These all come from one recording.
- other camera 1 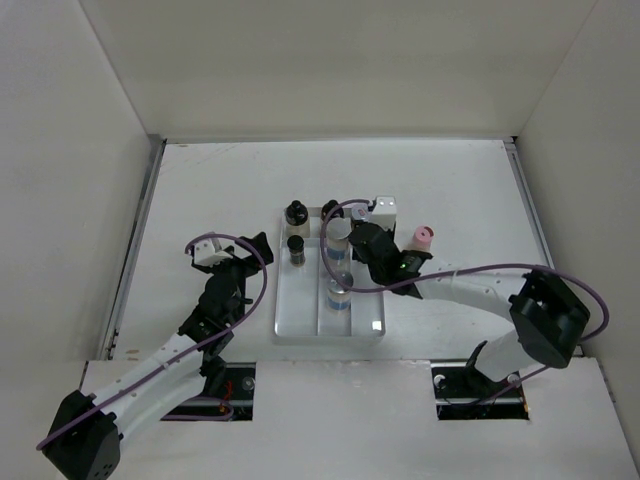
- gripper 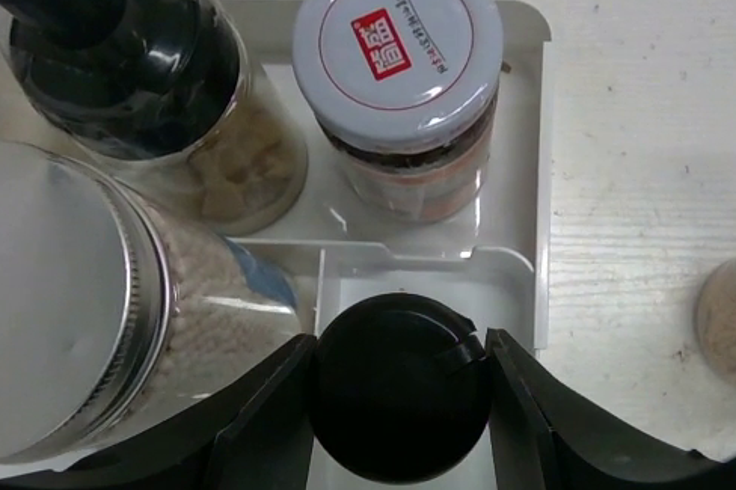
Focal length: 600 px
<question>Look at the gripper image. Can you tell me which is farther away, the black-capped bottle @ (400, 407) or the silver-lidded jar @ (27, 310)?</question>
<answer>The black-capped bottle</answer>
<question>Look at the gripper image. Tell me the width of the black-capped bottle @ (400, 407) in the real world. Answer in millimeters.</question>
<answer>39 millimetres</answer>
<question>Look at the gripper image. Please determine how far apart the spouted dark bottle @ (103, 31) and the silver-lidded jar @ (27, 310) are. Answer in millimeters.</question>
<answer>82 millimetres</answer>
